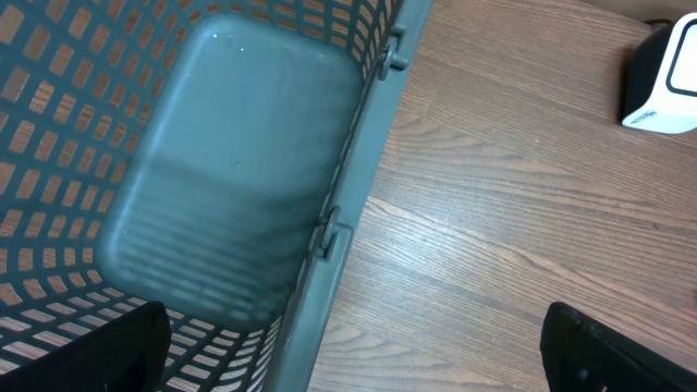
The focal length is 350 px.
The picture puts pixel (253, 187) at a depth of 42 cm.
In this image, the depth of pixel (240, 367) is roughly 31 cm.
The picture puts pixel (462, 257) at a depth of 45 cm.
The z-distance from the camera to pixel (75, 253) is 37 cm.
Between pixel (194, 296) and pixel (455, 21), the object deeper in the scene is pixel (455, 21).
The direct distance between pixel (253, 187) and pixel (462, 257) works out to 27 cm.
